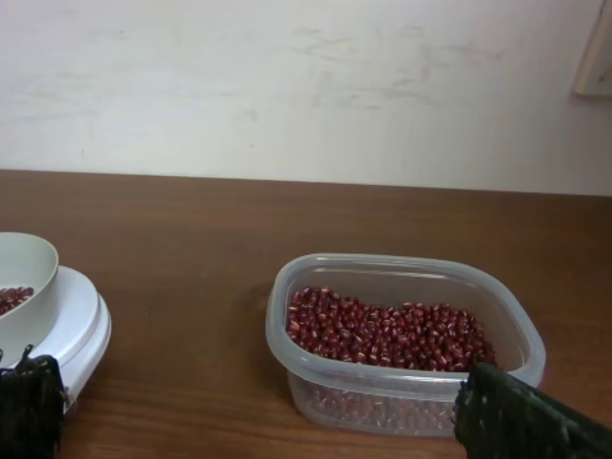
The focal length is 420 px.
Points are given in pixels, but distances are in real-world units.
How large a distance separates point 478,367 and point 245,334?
0.270 metres

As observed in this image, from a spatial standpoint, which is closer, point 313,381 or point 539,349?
point 313,381

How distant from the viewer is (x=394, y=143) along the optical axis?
598mm

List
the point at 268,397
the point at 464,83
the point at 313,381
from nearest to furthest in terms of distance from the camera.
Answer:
the point at 313,381 → the point at 268,397 → the point at 464,83

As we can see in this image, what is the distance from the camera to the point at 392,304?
325 mm

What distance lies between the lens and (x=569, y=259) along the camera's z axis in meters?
0.478

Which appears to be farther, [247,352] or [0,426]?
[247,352]

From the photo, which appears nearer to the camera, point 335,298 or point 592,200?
point 335,298

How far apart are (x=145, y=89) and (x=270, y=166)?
0.681 feet

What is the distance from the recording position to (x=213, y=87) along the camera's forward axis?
56.2 centimetres

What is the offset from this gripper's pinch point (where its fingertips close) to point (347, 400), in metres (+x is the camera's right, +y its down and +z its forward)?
(0.033, 0.067, 0.153)

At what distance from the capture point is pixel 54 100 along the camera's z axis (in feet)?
1.869

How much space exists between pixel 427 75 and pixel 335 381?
458mm

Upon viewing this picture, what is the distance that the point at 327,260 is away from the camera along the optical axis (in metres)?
0.315

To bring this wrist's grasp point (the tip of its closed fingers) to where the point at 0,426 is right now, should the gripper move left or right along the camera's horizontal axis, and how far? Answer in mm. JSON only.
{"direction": "left", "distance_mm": 45}

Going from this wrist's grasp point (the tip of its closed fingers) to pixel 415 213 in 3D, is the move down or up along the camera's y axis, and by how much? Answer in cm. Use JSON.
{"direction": "up", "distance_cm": 5.5}

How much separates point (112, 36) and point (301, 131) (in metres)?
0.286

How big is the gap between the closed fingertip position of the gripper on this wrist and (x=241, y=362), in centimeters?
23.6

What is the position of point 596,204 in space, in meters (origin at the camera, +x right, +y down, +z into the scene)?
(0.398, -0.034, 0.607)

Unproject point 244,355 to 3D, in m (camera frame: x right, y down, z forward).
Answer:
(-0.049, 0.099, 0.323)

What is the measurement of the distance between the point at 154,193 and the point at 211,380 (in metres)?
0.348

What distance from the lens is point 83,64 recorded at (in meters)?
0.547

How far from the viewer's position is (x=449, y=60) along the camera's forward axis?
0.547 metres

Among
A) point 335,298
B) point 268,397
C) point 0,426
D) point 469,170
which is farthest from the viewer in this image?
point 469,170

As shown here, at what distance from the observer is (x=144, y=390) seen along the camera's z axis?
11.28 inches

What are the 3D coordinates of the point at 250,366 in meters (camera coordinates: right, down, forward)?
(-0.043, 0.105, 0.313)

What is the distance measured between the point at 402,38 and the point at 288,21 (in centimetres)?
14.6
